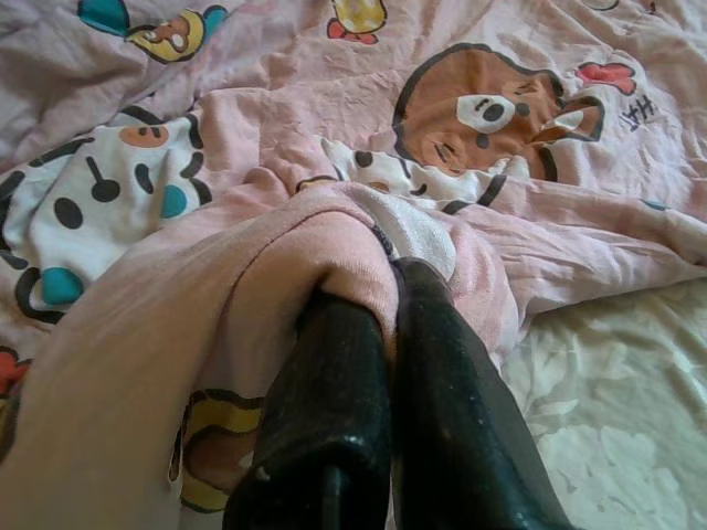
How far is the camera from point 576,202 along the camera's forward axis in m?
0.36

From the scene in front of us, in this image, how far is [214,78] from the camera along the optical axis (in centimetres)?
39.9

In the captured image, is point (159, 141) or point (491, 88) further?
point (491, 88)

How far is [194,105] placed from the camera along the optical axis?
15.34 inches

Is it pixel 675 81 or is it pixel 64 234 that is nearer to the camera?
pixel 64 234

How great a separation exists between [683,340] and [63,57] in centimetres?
54.2

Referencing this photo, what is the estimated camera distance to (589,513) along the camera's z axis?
0.29m

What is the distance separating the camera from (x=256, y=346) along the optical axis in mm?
80

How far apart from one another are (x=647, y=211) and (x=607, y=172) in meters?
0.06

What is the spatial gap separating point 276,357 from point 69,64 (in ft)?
1.21

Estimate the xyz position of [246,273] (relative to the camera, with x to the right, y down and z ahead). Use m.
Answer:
(-0.018, 0.002, 0.079)

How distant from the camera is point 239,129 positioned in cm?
38.6

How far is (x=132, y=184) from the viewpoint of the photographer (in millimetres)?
343

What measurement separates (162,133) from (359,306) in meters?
0.35

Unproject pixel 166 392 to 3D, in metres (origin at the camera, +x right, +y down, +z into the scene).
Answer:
(-0.039, 0.027, 0.092)

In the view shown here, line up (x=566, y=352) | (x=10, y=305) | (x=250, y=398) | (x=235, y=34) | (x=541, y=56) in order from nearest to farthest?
1. (x=250, y=398)
2. (x=10, y=305)
3. (x=566, y=352)
4. (x=235, y=34)
5. (x=541, y=56)

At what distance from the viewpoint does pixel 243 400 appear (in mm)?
91

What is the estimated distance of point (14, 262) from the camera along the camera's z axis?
0.31m

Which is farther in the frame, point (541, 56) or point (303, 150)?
point (541, 56)

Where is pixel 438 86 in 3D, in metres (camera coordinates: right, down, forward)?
(0.089, -0.177, 0.442)

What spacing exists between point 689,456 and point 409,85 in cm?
38.9

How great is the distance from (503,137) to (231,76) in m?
0.26

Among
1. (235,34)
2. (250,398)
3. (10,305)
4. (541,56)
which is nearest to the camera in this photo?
(250,398)
